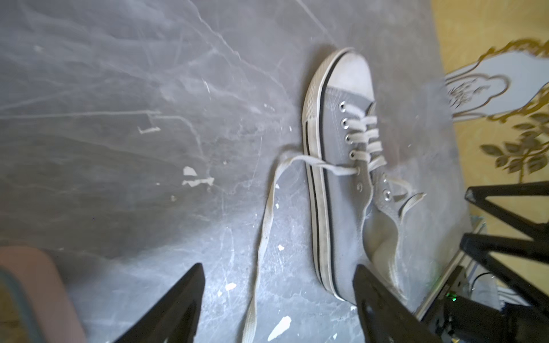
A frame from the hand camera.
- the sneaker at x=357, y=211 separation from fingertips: 5.2 inches.
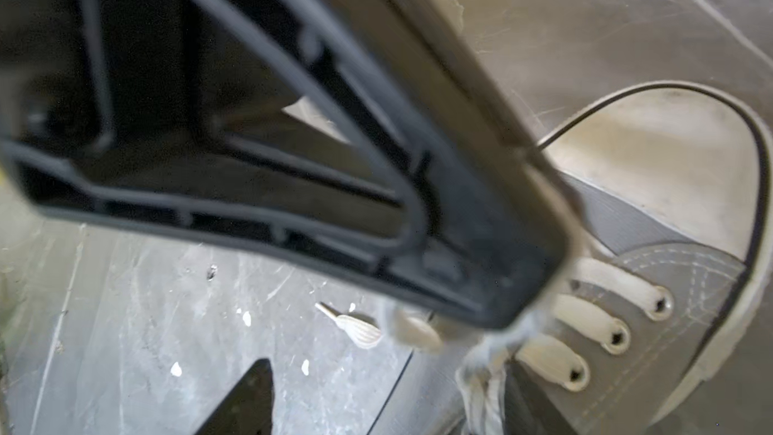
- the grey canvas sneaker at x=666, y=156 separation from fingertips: 4.6 inches.
